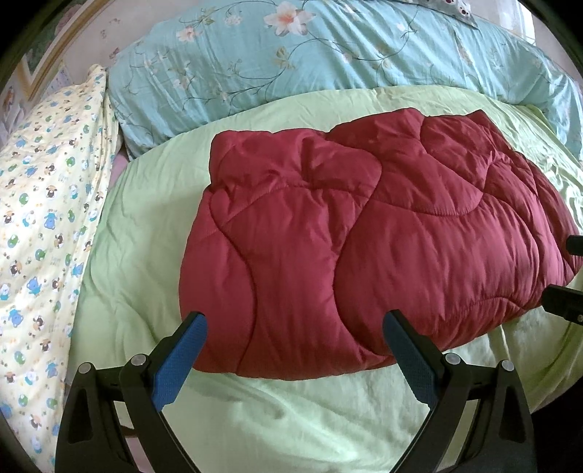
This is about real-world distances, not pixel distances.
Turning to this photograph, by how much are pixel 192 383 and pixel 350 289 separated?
0.223 m

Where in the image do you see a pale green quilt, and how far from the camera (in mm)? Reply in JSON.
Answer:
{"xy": [139, 255], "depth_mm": 379}

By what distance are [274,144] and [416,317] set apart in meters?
0.254

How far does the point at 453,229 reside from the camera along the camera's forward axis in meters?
0.157

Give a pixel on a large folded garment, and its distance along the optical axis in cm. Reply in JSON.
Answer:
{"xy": [368, 247], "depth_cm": 17.6}

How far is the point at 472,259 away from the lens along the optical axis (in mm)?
142

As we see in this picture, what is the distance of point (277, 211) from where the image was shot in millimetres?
223

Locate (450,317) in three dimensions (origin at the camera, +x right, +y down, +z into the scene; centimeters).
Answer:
(12.3, 5.5, 13.8)

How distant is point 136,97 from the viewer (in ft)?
1.332

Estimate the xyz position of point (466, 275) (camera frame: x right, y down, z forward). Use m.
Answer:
(0.139, 0.024, 0.140)

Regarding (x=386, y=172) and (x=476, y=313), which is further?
(x=386, y=172)

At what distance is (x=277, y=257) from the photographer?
0.640ft

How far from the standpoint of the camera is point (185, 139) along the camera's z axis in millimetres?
543

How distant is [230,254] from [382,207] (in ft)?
0.483

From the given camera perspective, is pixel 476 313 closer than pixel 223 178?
Yes

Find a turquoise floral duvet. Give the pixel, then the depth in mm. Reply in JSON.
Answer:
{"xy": [328, 55], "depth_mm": 435}

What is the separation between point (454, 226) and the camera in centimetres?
15.8

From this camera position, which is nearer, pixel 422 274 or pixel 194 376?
pixel 422 274

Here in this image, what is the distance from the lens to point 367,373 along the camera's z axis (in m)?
0.208

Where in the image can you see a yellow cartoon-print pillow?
(40, 218)

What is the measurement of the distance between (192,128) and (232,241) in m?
0.481
